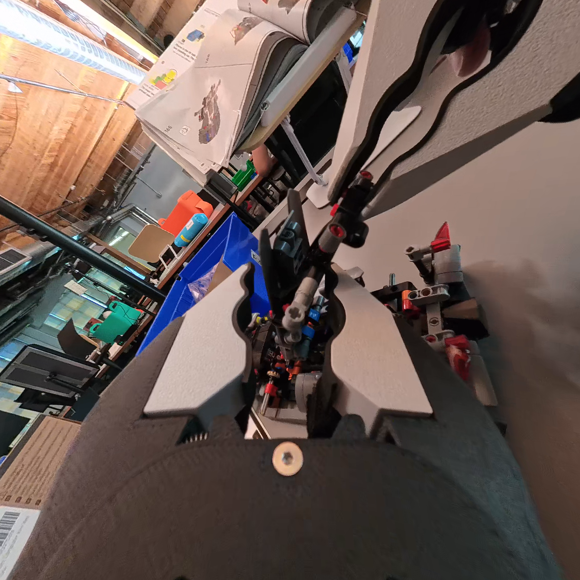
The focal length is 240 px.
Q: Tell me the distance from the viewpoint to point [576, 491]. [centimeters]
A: It's roughly 9.4 centimeters from the lens.
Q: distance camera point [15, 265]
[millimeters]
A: About 4236 millimeters.
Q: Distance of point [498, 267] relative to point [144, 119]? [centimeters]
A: Roughly 52.6 centimeters.
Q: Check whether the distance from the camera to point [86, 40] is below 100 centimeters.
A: no
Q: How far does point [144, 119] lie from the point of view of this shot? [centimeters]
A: Looks like 40.5 centimeters.
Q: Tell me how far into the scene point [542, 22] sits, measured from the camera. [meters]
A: Roughly 0.065 meters.
